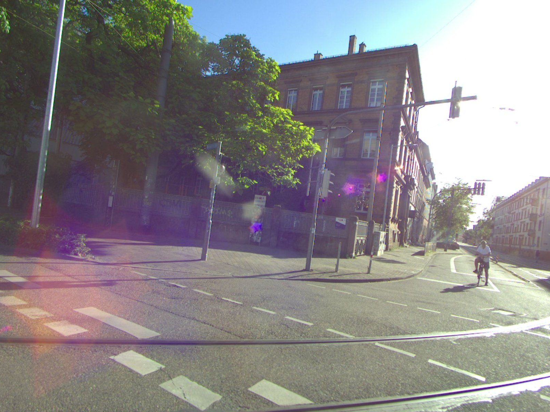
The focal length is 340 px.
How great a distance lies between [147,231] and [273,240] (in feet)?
17.4

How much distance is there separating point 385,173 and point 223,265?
19.8 metres

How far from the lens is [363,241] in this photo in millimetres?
18138

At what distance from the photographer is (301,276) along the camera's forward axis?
32.6 feet

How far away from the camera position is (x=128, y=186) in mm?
16912

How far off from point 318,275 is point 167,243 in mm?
5980

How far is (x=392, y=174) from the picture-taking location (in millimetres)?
26200

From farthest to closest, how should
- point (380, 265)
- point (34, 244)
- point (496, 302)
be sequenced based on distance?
point (380, 265) > point (496, 302) > point (34, 244)

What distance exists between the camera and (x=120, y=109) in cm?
1279

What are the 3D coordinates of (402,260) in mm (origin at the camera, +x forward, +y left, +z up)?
(20692, -7934, -3269)

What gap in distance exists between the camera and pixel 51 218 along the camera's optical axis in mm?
16460

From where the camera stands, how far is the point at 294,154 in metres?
13.6

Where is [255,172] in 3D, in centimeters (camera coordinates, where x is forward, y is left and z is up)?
(1326, 72, 123)

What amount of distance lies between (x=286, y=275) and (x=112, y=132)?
7.65 m

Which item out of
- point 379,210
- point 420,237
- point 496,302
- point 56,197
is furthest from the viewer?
point 420,237

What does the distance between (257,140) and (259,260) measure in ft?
15.5

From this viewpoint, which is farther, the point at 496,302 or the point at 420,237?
the point at 420,237

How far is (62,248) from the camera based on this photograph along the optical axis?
8467mm

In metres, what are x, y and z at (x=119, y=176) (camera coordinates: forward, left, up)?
(16.79, 7.49, 1.34)

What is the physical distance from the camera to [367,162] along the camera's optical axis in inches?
1083

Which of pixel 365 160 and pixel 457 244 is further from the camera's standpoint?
pixel 457 244

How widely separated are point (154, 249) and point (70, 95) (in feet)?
20.2
